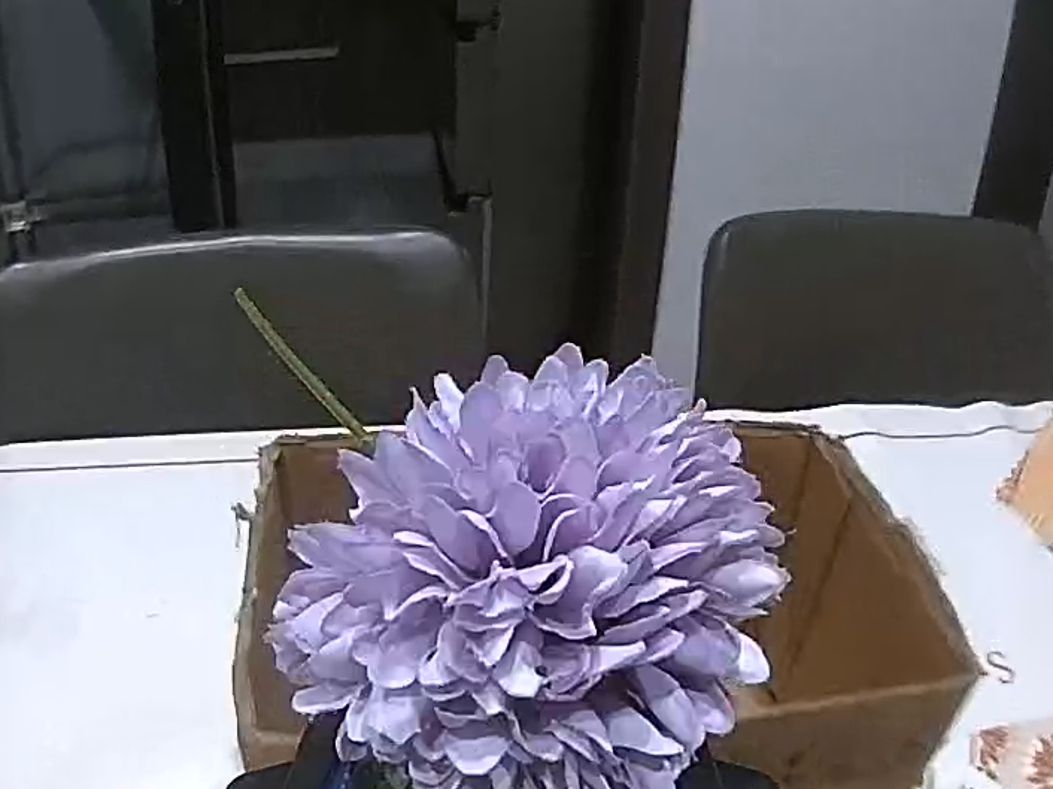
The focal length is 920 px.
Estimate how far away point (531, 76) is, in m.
1.480
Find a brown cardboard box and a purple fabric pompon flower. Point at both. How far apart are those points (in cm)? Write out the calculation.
Brown cardboard box: at (870, 662), depth: about 33.2 cm
Purple fabric pompon flower: at (530, 603), depth: about 8.9 cm
Difference across the image: about 15.6 cm
Depth difference = 33.2 - 8.9 = 24.3 cm
Total distance = sqrt(difference across the image^2 + depth difference^2) = sqrt(15.6^2 + 24.3^2) = 28.9 cm
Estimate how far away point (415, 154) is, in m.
3.097
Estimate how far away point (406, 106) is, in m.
3.080
